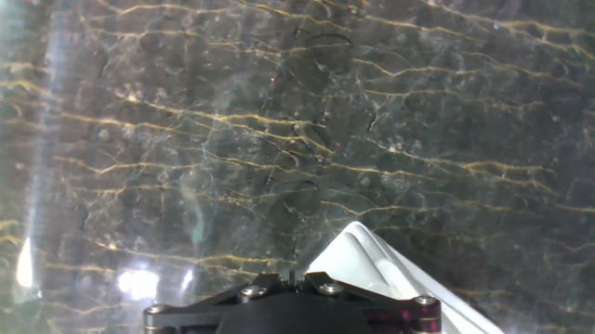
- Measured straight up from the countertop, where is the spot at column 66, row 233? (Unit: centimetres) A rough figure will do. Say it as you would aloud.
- Zero centimetres.
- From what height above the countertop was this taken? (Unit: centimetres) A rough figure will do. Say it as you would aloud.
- Forty centimetres.
